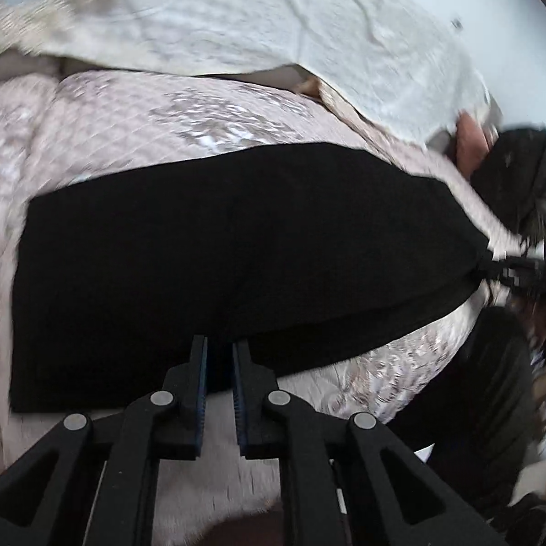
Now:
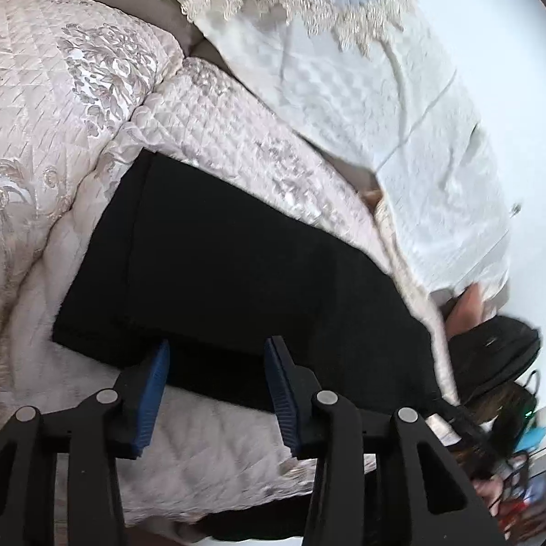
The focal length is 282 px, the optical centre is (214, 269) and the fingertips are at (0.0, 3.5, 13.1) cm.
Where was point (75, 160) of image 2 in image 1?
out of view
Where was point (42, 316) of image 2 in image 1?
[6, 398]
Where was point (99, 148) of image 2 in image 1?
[2, 222]
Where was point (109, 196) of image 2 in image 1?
[14, 264]
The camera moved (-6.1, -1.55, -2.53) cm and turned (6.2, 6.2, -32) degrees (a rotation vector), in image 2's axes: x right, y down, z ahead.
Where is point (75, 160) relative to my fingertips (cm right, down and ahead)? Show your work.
In image 1: out of view, so can't triangulate
Depth ~ 17.1 cm
Right of the camera ~ -9.8 cm
Down from the camera ~ -7.6 cm
Offset = (right, down, depth) - fingertips = (-9.8, -7.6, 17.1) - (0.0, 3.5, 13.1) = (-9.8, -11.1, 4.0) cm
Between the fingers? no
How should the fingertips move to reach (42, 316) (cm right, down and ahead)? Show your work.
In image 1: (6, 398)
Lens distortion: too large to triangulate
Depth ~ 11.5 cm
Right of the camera ~ -8.2 cm
Down from the camera ~ 2.2 cm
Offset = (right, down, depth) - fingertips = (-8.2, 2.2, 11.5) - (0.0, 3.5, 13.1) = (-8.2, -1.3, -1.6) cm
Between the fingers? no
